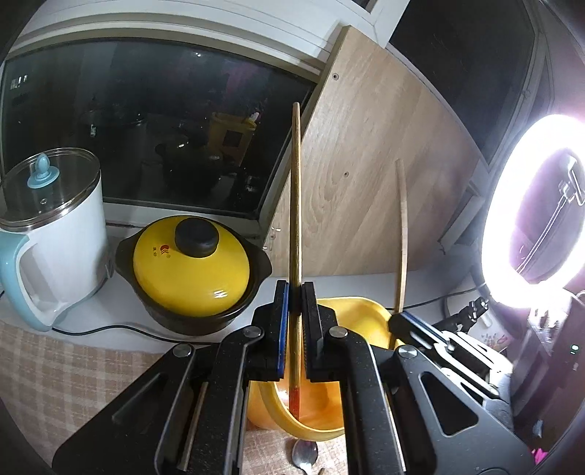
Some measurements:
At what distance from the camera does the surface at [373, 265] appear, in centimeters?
49.8
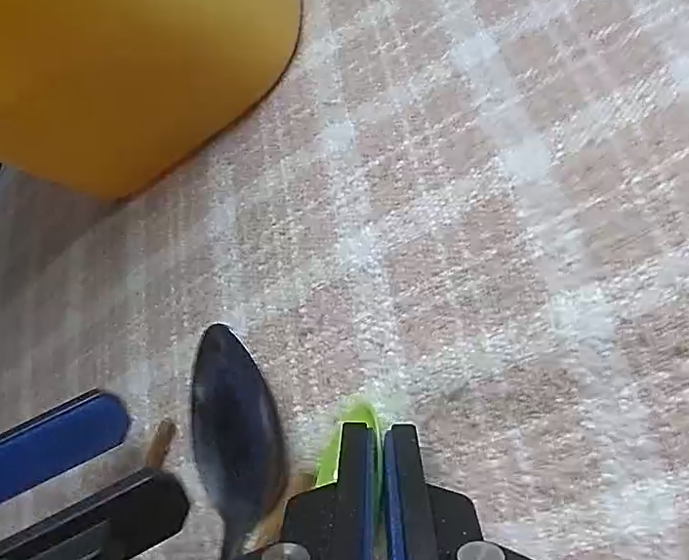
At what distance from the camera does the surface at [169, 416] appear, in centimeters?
17.8
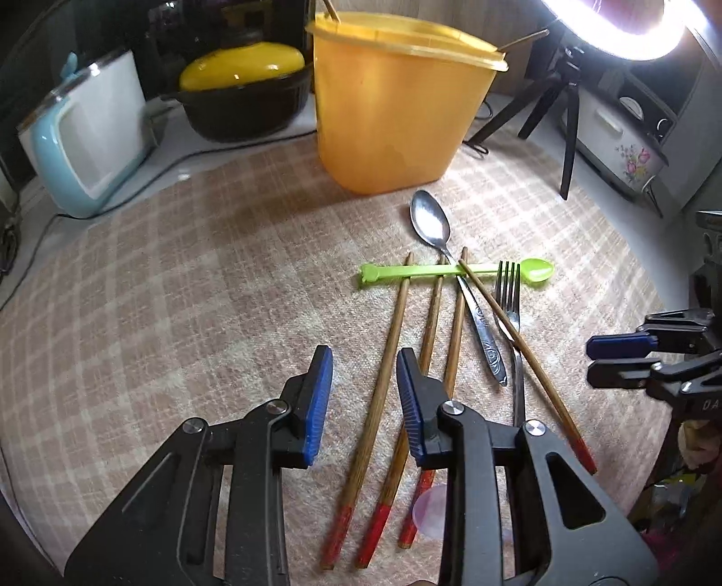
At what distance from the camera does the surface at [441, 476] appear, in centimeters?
13.1
